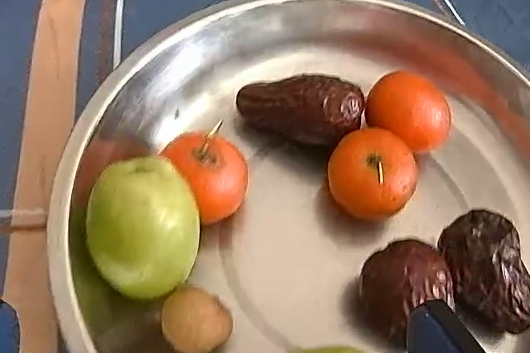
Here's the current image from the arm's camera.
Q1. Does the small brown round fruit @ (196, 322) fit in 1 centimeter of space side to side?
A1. No

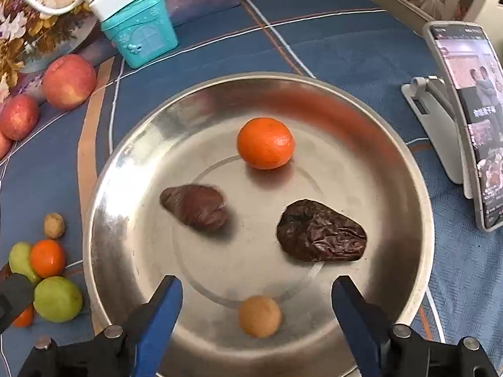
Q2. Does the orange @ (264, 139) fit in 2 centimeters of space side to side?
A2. No

